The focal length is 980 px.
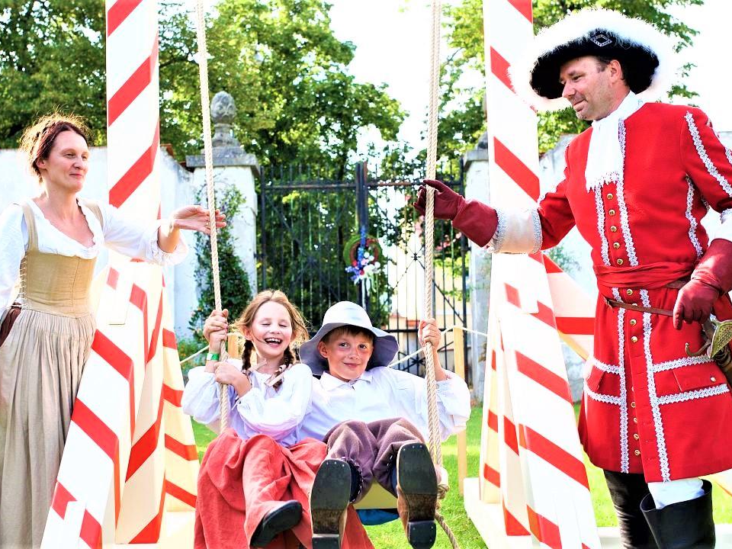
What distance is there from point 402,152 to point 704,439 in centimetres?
1170

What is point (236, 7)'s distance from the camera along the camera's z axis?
19632 mm

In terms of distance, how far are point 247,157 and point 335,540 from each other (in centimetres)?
746

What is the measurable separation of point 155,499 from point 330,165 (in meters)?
14.6

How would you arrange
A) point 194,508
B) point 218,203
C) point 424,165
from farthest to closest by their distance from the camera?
point 424,165 → point 218,203 → point 194,508

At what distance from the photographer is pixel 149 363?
333cm

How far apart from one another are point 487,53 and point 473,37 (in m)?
13.9

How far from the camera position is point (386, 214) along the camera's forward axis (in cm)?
1004

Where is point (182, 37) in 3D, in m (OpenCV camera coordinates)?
(-3.35, -4.33, 17.77)

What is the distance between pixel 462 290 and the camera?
9.88 m

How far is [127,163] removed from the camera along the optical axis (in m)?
3.36

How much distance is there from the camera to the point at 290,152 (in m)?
18.6

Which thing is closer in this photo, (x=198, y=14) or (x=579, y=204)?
(x=579, y=204)

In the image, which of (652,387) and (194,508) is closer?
(652,387)

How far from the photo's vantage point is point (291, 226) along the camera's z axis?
9884mm

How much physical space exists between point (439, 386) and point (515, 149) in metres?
0.86

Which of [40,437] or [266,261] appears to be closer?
[40,437]

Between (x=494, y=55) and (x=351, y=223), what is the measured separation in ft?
22.9

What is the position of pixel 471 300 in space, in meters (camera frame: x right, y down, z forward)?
(1.07, 0.27, 9.93)

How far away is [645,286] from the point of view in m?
2.48

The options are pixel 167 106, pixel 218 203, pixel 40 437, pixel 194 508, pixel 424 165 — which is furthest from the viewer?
pixel 167 106

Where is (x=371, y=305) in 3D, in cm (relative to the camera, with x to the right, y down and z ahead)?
(6, 32, 1018)

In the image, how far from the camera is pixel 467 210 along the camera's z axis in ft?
9.44
